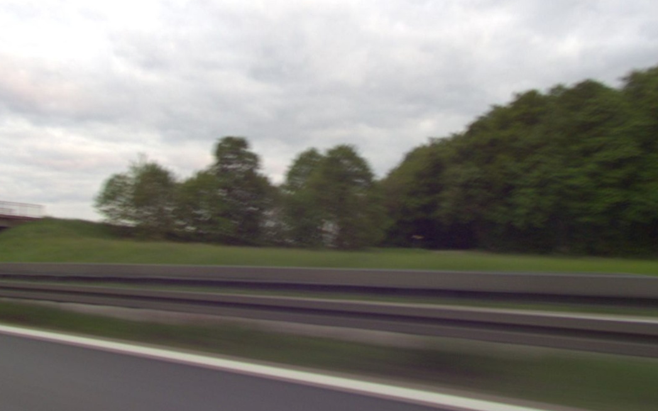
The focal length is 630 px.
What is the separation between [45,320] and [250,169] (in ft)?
204

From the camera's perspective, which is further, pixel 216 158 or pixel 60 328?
pixel 216 158

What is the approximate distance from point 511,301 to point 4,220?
5913 cm

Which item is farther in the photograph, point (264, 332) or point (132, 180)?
point (132, 180)

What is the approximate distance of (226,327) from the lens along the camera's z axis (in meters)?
10.4

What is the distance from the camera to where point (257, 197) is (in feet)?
252

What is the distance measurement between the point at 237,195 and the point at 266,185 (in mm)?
5750

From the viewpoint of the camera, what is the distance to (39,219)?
60.3 metres

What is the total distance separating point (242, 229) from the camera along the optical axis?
7287 cm

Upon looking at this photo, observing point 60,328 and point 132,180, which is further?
point 132,180

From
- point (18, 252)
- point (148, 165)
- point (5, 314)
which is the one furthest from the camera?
point (148, 165)

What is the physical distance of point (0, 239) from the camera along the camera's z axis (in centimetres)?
5555

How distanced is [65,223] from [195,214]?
1424 centimetres

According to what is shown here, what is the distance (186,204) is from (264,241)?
1251cm

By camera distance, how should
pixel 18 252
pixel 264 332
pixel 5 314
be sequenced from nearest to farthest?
pixel 264 332
pixel 5 314
pixel 18 252

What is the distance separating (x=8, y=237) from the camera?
5538 cm

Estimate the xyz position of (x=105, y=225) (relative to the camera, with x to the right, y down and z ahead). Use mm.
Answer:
(-23777, 2044, 64795)

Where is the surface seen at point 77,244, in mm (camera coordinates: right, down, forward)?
(-21662, 3261, 52228)

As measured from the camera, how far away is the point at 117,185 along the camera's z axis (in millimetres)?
64917

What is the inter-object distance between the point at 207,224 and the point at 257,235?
8.80 metres

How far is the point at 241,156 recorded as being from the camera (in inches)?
2957

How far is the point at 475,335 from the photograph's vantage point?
6643mm

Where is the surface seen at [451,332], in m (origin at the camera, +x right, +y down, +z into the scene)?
(1.32, 1.34, 6.87)
